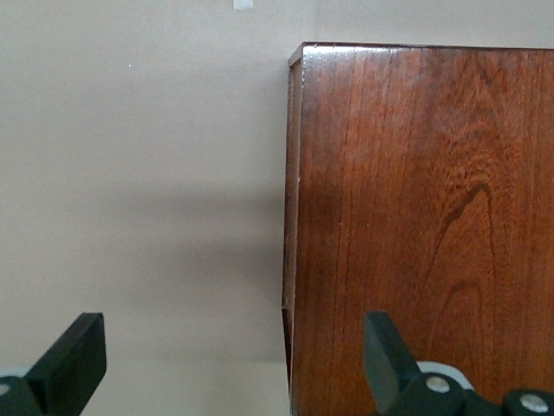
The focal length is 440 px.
1. In the wrist-mounted camera's picture, how far above or below the tool's aim does the block seen at 442,162 appear?
Up: 1.7 inches.
2. Estimate the distance between the camera and the block seen at 442,162.
14.7 inches.
3. How far does the block seen at 442,162 sit to either side of the jaws?
Right: 6.4 inches.
